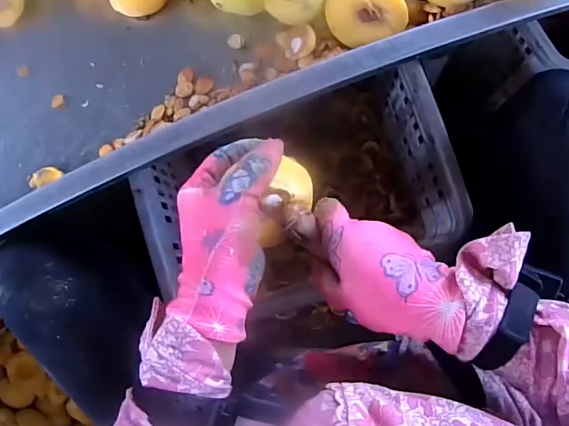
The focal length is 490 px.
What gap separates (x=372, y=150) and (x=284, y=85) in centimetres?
41.5

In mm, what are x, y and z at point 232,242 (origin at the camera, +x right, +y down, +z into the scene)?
(-33, 19, 305)

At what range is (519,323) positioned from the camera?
0.28 meters

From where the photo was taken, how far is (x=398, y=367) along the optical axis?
36.8cm

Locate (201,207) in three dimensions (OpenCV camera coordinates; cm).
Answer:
(-5.5, -0.4, 32.2)

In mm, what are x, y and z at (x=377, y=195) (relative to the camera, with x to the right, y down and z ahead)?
(141, -27, 741)

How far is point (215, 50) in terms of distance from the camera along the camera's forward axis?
1.438ft

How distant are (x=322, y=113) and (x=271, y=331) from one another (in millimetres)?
382

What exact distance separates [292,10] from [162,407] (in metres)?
0.32

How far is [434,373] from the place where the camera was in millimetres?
360

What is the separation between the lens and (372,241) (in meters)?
0.32

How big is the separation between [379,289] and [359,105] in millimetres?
570

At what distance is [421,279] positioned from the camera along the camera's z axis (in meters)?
0.31

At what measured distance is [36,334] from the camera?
1.269 feet

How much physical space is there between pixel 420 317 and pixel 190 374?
15.0 cm

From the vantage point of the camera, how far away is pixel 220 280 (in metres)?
0.30

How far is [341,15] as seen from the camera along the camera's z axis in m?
0.39
